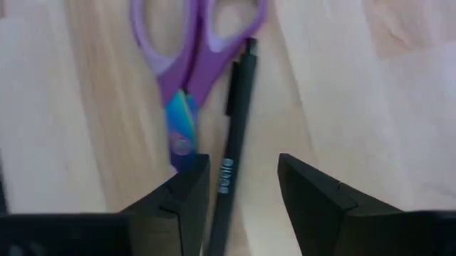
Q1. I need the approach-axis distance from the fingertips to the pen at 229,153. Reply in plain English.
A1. Looking down the gripper's axis, the fingertips are behind the pen at 229,153 by 0.013 meters.

